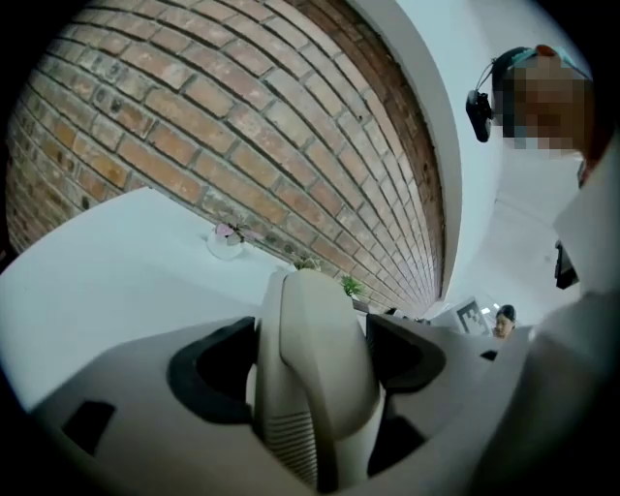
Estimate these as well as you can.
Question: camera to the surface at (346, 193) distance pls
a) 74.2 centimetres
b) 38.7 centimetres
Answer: b)

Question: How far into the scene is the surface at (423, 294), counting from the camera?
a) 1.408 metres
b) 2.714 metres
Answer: a)

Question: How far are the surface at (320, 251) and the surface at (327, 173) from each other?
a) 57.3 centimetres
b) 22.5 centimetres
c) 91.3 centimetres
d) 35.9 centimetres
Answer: b)

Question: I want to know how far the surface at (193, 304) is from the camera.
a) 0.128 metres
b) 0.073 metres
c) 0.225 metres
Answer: a)

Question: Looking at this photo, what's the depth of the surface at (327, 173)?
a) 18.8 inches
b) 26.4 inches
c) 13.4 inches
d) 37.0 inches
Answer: c)

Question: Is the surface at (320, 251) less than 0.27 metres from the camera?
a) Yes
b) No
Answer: b)

